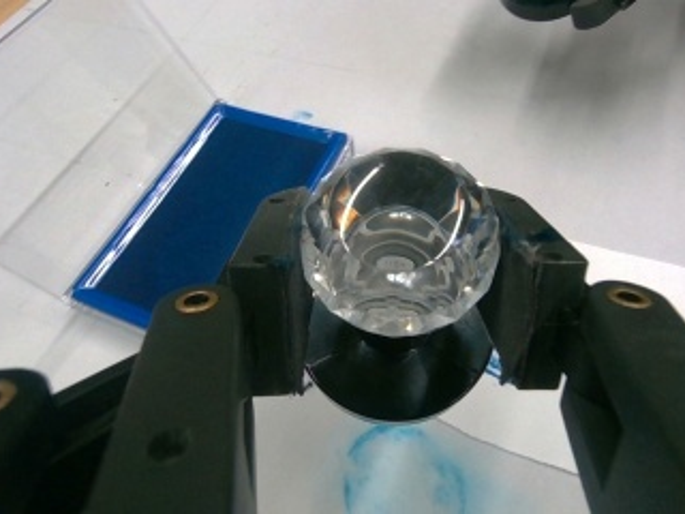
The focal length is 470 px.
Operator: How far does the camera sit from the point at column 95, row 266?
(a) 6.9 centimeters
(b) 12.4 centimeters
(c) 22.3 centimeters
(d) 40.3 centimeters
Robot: c
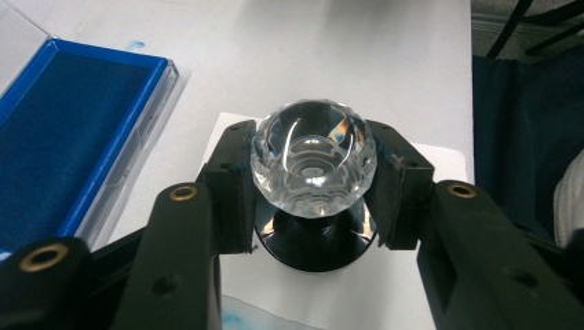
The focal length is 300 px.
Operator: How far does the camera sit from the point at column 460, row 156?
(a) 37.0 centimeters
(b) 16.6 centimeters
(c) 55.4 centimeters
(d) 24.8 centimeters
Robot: b
